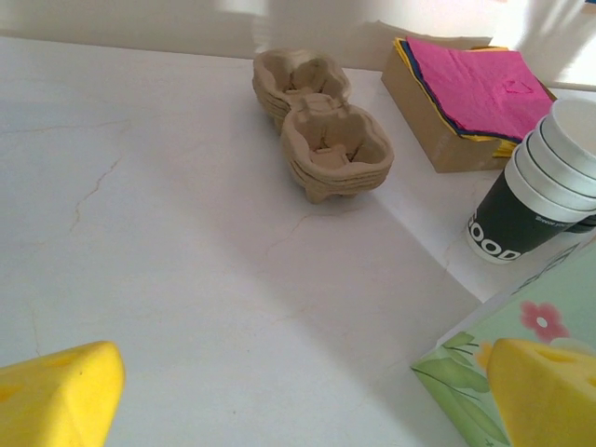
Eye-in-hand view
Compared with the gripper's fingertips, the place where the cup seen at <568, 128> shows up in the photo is higher.
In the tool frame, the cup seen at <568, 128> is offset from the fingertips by 0.207 metres to the right, 0.017 metres up and 0.218 metres forward.
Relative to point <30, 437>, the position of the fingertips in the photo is higher.
